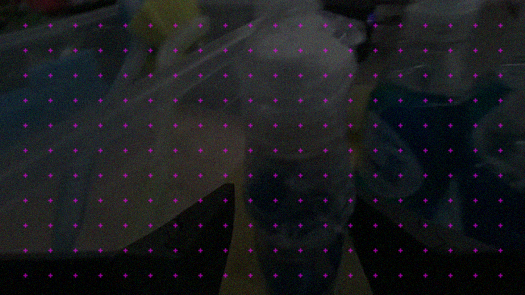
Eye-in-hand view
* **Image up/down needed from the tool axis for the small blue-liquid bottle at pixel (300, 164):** Up.
